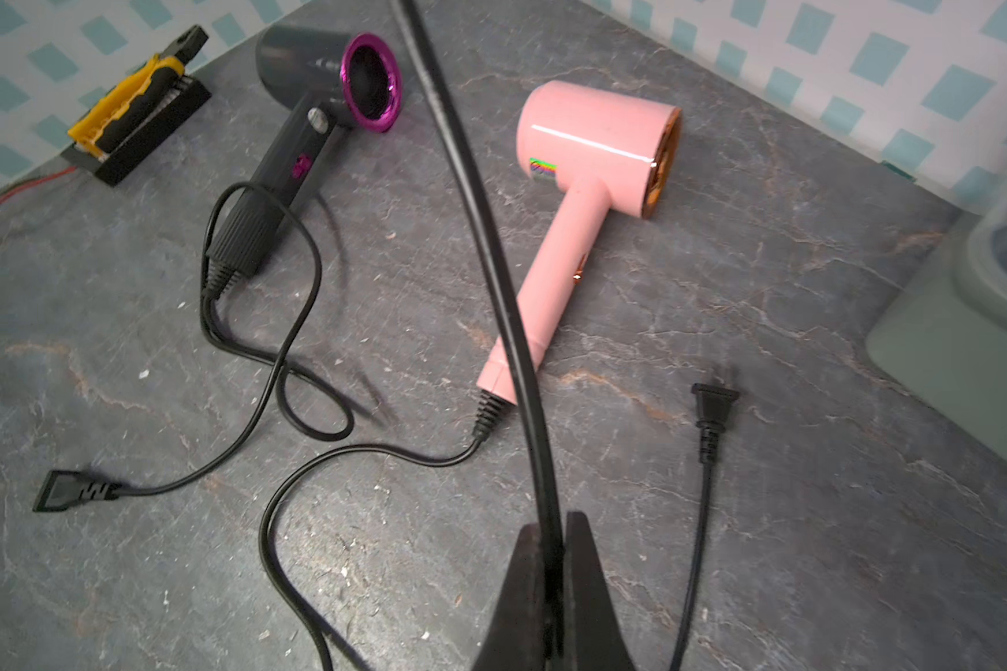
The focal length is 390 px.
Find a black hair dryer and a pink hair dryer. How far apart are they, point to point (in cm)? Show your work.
Black hair dryer: pixel (329, 75), depth ~ 34.0 cm
Pink hair dryer: pixel (595, 140), depth ~ 27.5 cm
Difference across the image ~ 24.0 cm
Depth difference = 34.0 - 27.5 = 6.5 cm
Straight-line distance = sqrt(difference across the image**2 + depth difference**2) = sqrt(24.0**2 + 6.5**2) = 24.9 cm
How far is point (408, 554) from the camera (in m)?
0.25
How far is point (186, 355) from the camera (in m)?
0.32
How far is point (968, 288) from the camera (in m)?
0.17
